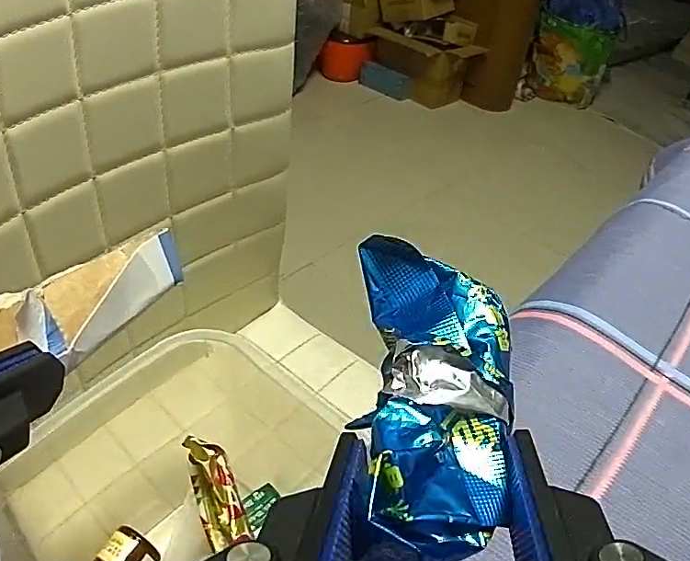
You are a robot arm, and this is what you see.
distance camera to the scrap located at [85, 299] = 0.17 meters
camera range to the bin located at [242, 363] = 0.42 meters
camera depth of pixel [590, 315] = 0.26 meters
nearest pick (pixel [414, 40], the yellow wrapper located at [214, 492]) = the yellow wrapper located at [214, 492]
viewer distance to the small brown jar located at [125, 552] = 0.39 meters
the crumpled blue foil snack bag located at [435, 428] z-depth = 0.11 meters
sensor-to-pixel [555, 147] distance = 2.09 meters
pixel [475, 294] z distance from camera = 0.13 meters
